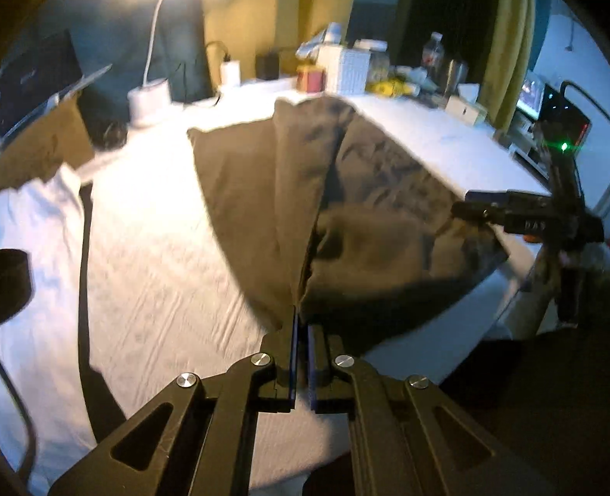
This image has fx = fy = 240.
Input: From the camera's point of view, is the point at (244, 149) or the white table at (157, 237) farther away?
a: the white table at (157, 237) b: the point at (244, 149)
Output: b: the point at (244, 149)
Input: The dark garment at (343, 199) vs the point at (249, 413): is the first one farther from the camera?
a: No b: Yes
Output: b: Yes
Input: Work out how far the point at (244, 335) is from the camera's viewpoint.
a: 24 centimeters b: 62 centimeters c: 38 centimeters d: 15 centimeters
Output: d: 15 centimeters
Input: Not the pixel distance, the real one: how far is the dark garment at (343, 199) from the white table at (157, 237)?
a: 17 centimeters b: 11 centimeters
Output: a: 17 centimeters
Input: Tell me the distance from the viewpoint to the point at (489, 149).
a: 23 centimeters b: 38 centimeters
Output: b: 38 centimeters
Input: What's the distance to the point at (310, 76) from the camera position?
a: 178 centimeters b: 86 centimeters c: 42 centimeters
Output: c: 42 centimeters
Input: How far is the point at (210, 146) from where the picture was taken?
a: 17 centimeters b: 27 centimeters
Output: b: 27 centimeters
